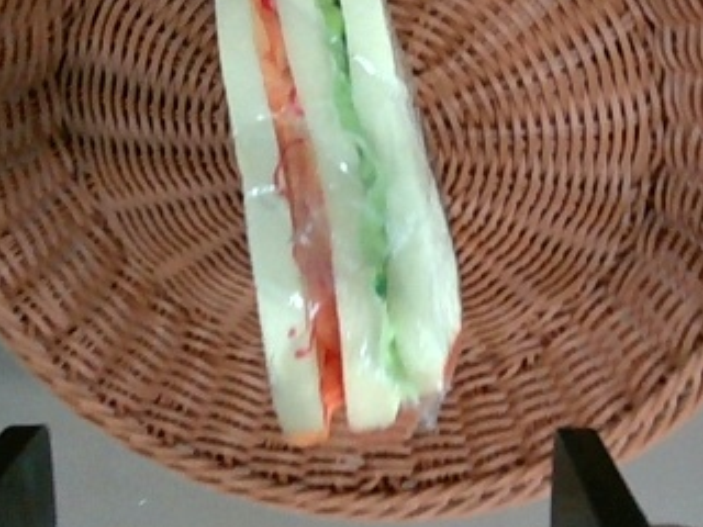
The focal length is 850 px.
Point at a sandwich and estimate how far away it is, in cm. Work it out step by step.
Pixel: (354, 271)
Endpoints: (244, 188), (426, 159)
Apparent size = √((426 - 244)² + (188 - 159)²) = 184 px
True size ≈ 5.2 cm
Depth = focal length · true size / apparent size = 850 · 5.2 / 184 = 24.0 cm
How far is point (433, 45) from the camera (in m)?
0.285
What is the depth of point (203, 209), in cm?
32.6
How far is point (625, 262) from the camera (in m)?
0.317
